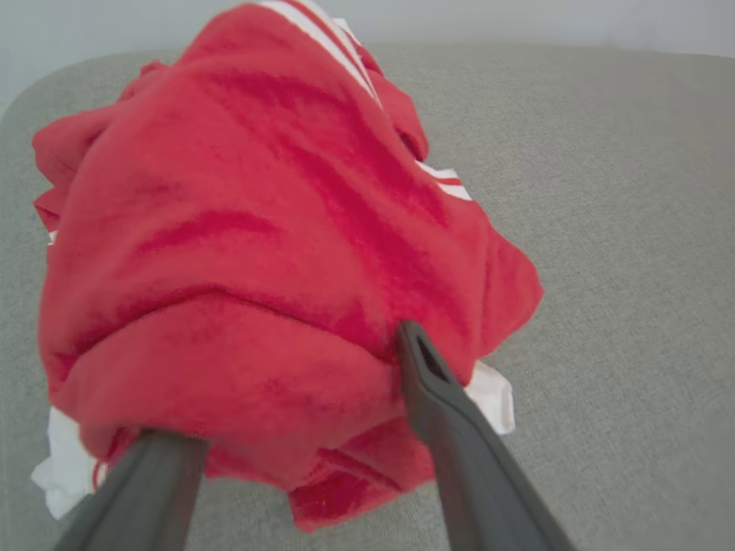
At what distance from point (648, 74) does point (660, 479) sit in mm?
397

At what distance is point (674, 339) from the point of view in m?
0.223

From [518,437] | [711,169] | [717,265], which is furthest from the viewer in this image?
[711,169]

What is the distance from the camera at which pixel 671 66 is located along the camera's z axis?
1.414 ft

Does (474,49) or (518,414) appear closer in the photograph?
(518,414)

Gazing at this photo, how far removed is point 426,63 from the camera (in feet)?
1.047

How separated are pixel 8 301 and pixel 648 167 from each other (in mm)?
429

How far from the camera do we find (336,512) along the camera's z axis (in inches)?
4.86

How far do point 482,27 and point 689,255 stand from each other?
14.46 inches

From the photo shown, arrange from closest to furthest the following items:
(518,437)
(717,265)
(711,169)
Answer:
(518,437)
(717,265)
(711,169)

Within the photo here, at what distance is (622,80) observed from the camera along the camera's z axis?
1.239 ft

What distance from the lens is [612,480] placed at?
0.570 ft

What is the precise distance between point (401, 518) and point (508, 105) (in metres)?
0.292

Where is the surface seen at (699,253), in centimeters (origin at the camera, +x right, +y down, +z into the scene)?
(22.1, -1.4, 26.7)

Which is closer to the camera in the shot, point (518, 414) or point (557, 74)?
point (518, 414)

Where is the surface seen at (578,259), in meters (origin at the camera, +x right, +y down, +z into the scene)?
(0.124, -0.009, 0.235)

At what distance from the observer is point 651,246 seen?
25.7 cm

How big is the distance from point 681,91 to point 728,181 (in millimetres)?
129

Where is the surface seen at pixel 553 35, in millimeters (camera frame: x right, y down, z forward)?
(237, -308, 518)

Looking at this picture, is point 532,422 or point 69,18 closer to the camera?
point 532,422

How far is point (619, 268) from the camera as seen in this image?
0.240 m

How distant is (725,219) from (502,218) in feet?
0.626

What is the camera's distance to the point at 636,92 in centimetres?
37.0
